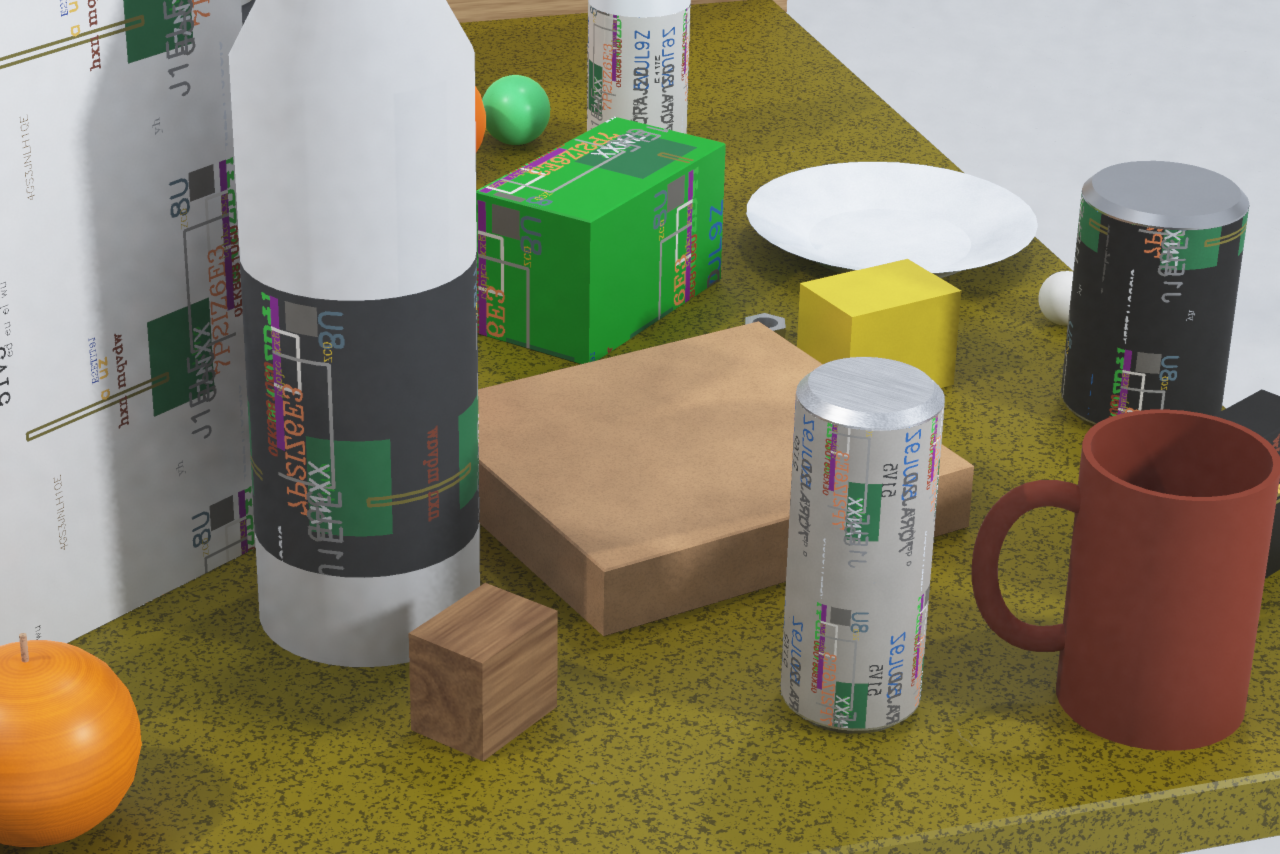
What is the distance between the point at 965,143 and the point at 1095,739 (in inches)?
119.34

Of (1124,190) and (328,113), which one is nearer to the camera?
(328,113)

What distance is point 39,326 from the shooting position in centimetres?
95.8

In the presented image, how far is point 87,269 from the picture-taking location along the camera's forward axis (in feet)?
3.175

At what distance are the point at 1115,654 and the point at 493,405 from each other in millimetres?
315

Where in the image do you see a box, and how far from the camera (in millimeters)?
(657, 474), 1088 millimeters

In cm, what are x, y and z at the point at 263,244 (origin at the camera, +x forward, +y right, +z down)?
(94.2, -13.5, -6.6)

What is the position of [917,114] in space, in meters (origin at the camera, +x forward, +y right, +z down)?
(4.047, 0.429, -0.483)

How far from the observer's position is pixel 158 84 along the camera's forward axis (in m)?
0.967

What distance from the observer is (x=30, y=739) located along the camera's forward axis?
866 mm

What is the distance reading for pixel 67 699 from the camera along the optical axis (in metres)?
0.875

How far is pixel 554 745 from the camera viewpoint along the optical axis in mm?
964

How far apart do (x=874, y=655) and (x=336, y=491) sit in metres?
0.208

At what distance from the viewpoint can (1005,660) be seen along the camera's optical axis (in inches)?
40.25

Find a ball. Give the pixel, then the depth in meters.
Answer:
[516,110], 1.481 meters

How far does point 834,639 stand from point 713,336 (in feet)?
0.934

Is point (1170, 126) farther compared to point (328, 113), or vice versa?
point (1170, 126)

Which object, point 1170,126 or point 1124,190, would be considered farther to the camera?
point 1170,126

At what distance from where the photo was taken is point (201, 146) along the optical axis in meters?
0.993
